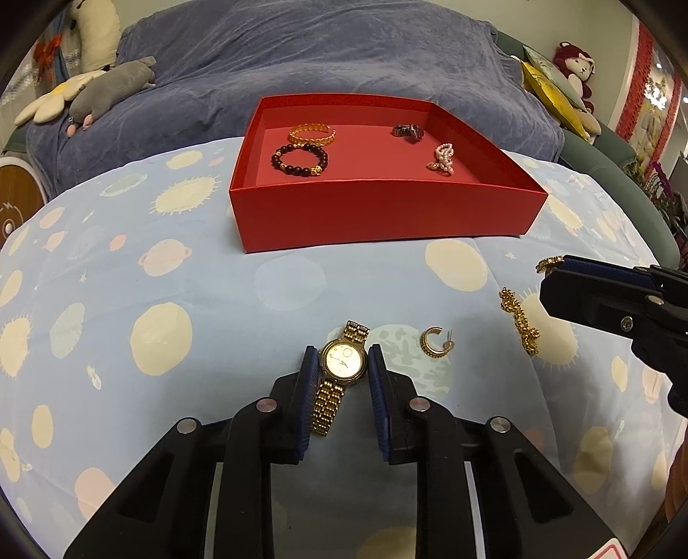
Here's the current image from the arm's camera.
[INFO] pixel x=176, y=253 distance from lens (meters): 0.161
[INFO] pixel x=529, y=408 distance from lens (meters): 0.116
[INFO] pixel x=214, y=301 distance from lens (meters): 0.142
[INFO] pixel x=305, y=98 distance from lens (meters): 0.275
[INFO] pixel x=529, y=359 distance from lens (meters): 0.135
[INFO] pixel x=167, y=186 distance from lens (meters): 0.212
